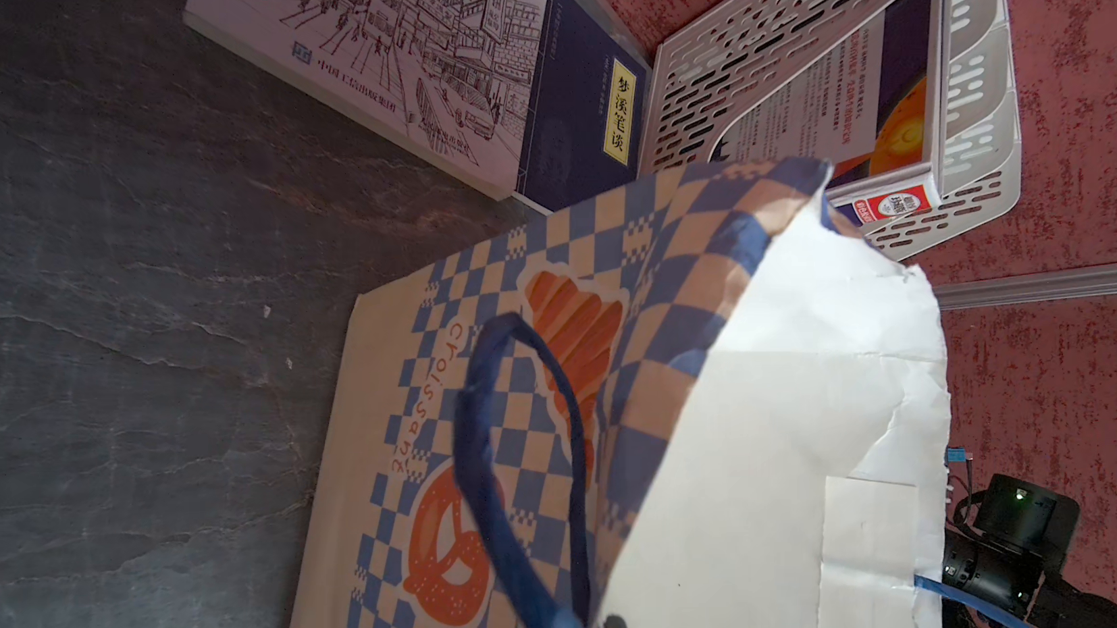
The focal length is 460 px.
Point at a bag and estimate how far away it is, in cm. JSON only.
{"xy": [410, 614], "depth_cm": 17.8}
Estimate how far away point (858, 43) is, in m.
0.33
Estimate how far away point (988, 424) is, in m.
0.75
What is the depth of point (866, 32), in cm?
33.0
